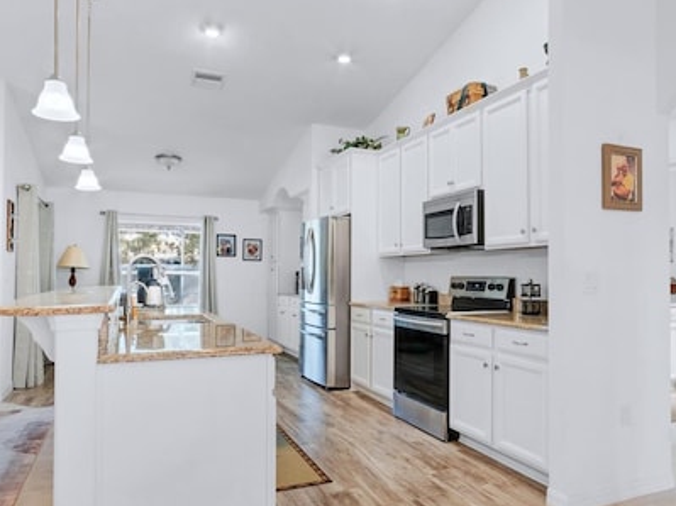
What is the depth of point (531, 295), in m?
3.504
